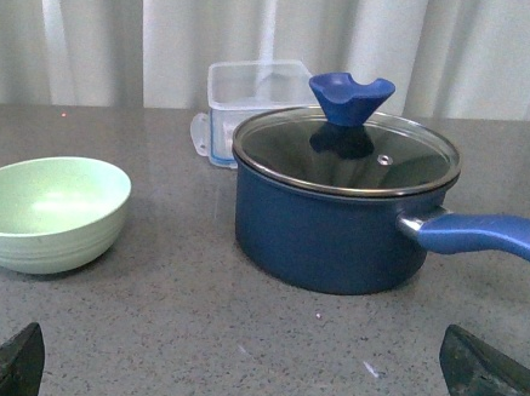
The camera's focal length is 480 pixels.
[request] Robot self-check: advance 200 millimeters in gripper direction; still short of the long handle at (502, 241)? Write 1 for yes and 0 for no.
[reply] 0
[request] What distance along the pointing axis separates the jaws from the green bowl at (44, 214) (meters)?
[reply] Something like 0.303 meters.
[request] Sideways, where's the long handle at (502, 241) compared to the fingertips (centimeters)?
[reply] Just about 15.7 centimeters to the right.
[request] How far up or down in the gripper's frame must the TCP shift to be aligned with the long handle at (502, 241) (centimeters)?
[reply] Move the gripper 6.5 centimeters down.
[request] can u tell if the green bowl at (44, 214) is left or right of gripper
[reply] My answer: left.
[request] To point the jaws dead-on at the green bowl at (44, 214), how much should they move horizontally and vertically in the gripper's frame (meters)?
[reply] It's 0.142 meters to the left and 0.135 meters down.
